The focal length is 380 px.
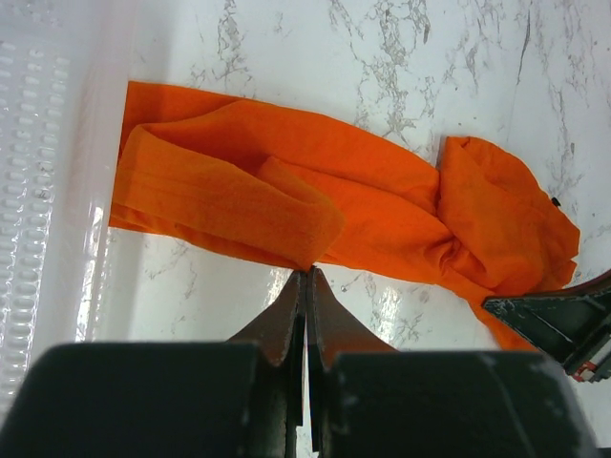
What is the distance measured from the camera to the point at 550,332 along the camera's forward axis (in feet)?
1.099

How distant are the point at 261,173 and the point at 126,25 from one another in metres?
0.148

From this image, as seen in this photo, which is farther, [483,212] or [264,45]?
[483,212]

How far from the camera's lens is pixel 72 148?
0.268 m

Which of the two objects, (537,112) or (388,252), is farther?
(537,112)

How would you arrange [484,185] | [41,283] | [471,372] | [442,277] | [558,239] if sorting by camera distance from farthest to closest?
1. [558,239]
2. [484,185]
3. [442,277]
4. [41,283]
5. [471,372]

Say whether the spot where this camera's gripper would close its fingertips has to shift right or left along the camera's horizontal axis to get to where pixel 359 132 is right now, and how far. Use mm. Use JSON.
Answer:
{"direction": "right", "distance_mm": 45}

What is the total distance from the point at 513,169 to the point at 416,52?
0.537ft

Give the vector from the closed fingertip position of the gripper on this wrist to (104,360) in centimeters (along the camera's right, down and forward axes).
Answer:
(-1.7, -0.7, -11.6)

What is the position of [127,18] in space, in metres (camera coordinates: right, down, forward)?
(-0.138, -0.160, 0.279)

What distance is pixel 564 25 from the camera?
17.99 inches

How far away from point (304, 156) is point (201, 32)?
0.129m

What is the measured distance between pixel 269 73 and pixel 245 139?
0.222 feet

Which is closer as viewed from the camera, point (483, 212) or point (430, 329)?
point (483, 212)

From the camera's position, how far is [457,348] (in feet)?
1.342

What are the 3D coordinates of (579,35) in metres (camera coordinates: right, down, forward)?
(0.339, -0.246, 0.467)

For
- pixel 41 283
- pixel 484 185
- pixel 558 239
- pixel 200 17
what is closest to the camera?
pixel 41 283

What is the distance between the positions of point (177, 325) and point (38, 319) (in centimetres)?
9.4

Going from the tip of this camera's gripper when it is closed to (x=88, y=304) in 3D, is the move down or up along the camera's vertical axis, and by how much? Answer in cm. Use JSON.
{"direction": "down", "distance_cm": 3.6}

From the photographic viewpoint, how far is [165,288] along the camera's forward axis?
0.295 m

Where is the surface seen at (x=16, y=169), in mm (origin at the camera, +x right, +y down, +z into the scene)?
(-203, -42, 256)

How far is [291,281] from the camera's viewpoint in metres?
0.125

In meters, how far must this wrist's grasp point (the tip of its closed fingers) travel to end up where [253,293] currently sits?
0.182

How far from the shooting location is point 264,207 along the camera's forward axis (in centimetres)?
24.3

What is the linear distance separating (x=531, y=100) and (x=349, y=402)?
51.2 centimetres

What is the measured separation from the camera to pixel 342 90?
0.347 meters

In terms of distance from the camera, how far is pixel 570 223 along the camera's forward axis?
430 millimetres
